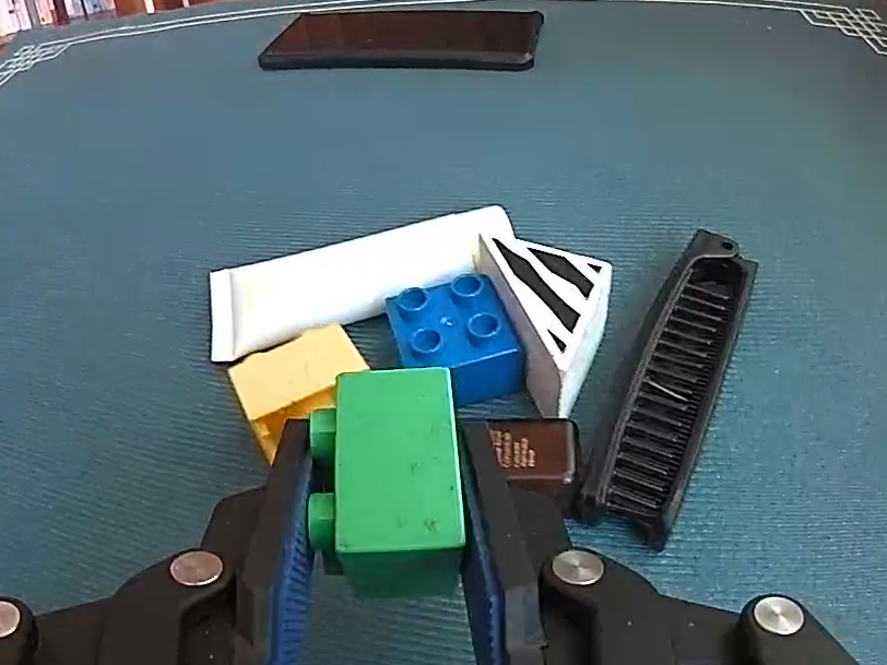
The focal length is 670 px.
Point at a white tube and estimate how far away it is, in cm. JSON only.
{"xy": [276, 299], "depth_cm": 21.2}
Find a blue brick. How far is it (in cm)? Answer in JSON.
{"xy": [452, 323], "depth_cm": 18.4}
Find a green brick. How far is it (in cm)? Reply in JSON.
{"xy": [398, 466], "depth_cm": 9.8}
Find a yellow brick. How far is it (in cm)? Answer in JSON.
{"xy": [282, 383], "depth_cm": 16.1}
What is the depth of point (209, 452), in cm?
18.4
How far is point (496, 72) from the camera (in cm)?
34.5
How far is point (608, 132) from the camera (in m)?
0.285
